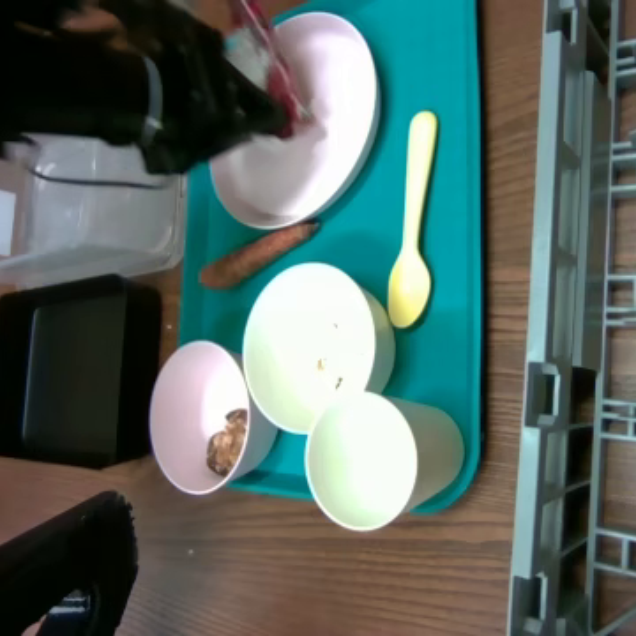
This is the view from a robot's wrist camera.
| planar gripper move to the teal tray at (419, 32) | 8mm right and 87mm up. |
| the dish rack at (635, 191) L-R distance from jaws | 132mm right. |
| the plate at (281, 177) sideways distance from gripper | 109mm left. |
